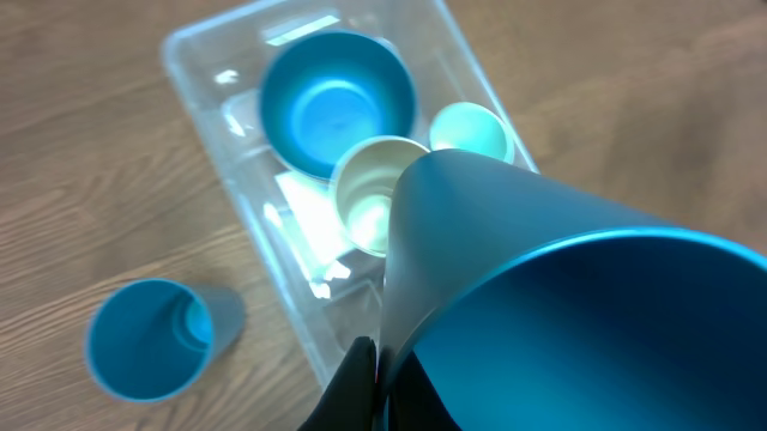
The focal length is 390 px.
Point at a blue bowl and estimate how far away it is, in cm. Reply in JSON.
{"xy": [337, 89], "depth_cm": 47.7}
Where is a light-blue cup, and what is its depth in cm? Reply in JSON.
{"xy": [165, 323], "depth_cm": 40.5}
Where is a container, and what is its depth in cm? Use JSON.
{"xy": [219, 53], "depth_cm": 39.0}
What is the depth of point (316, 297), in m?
0.471
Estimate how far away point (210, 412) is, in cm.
44.0
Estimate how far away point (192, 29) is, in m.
0.364
